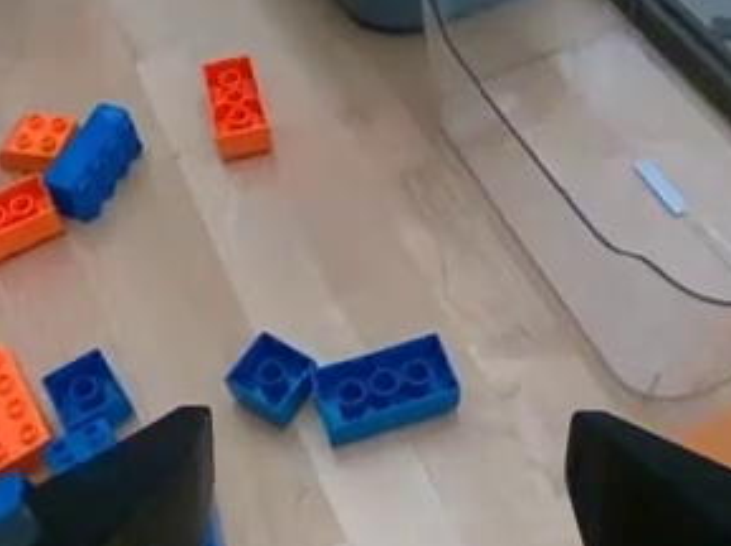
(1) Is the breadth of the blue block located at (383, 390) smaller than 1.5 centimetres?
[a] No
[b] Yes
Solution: a
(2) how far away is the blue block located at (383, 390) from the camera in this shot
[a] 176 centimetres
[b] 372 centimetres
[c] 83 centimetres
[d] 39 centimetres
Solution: d
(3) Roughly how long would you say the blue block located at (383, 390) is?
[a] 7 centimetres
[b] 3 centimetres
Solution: a
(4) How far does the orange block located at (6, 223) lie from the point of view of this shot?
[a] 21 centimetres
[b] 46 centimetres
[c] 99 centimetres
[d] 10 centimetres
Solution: b
